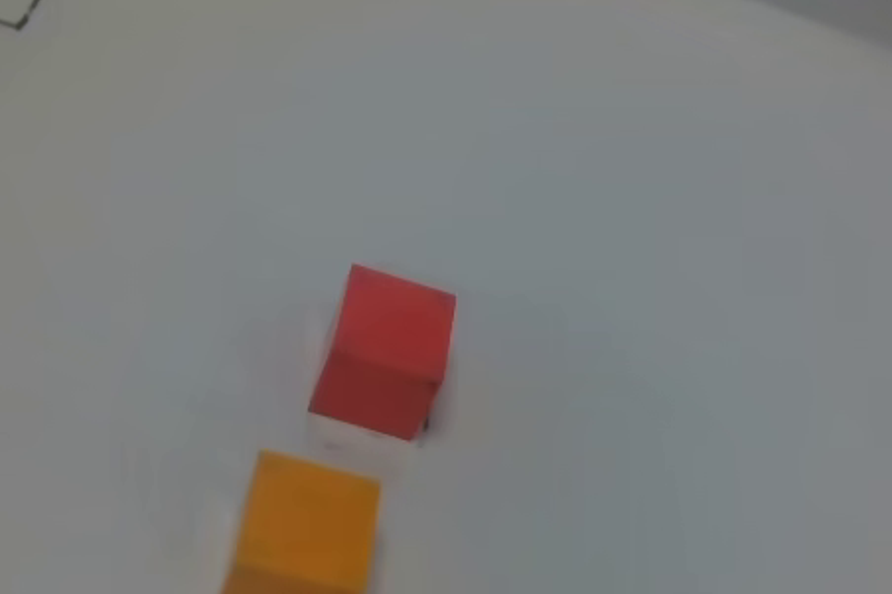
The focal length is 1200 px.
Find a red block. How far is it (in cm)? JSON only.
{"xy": [383, 375], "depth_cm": 40.5}
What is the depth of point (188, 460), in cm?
40.5
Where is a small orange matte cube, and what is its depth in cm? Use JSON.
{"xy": [308, 529], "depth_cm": 35.6}
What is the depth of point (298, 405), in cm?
43.1
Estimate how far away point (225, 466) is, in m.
0.41
